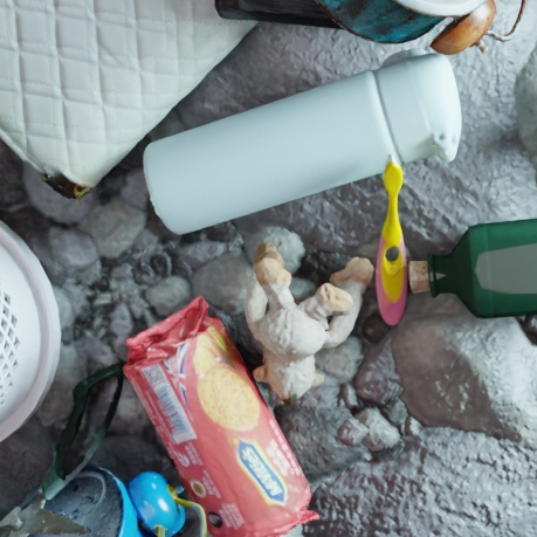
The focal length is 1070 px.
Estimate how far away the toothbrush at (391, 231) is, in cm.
70.2
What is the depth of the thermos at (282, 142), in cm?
70.2
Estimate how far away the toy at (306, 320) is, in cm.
73.0
